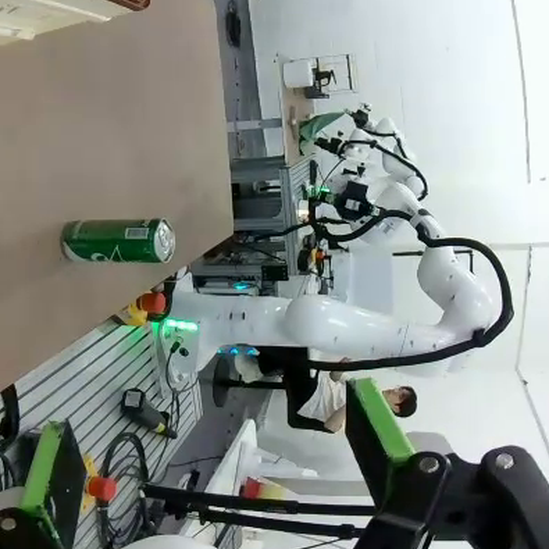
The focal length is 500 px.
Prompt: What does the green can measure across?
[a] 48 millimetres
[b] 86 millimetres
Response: [a] 48 millimetres

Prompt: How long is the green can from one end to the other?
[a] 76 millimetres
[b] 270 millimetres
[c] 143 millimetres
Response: [c] 143 millimetres

